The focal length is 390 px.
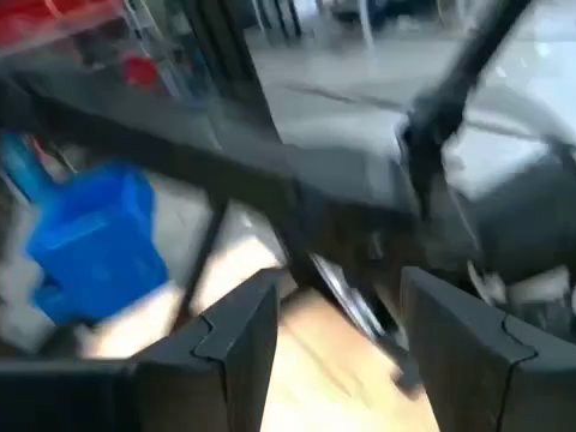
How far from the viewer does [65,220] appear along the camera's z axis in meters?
1.823

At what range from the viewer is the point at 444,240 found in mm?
194

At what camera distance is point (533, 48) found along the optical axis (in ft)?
10.518

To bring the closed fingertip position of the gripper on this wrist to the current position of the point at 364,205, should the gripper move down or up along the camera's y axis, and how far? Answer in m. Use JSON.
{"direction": "up", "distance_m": 0.025}

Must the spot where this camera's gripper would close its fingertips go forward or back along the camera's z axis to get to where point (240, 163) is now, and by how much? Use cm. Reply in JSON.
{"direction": "forward", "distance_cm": 8.5}

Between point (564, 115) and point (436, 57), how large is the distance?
5.889 feet

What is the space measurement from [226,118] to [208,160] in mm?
28

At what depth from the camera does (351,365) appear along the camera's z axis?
418mm

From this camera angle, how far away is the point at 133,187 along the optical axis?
5.627 feet

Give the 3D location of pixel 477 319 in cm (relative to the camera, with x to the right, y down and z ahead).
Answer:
(3.6, 2.0, 7.1)

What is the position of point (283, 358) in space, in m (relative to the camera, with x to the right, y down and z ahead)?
(-0.004, 0.166, 0.452)

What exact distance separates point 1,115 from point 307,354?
36.6 centimetres

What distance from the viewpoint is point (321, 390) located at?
0.404 meters

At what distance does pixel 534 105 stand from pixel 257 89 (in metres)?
2.687

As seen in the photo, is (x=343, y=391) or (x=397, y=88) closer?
(x=343, y=391)

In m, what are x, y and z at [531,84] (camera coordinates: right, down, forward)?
(1.742, -0.943, 2.688)

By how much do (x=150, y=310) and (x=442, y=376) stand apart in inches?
22.35

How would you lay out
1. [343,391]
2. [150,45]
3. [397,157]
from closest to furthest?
[397,157] < [343,391] < [150,45]

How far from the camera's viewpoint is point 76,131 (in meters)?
0.195

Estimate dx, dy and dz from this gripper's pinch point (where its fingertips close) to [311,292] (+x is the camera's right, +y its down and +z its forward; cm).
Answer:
(1.7, 8.3, 41.5)

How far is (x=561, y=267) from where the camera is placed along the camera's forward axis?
204 mm

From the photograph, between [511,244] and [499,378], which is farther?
[511,244]

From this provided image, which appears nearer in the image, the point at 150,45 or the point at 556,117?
the point at 556,117

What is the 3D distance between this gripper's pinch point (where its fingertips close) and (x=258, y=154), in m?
0.107

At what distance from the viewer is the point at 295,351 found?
17.91 inches

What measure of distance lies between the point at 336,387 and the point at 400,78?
3585 mm

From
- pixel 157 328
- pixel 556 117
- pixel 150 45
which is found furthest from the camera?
pixel 150 45
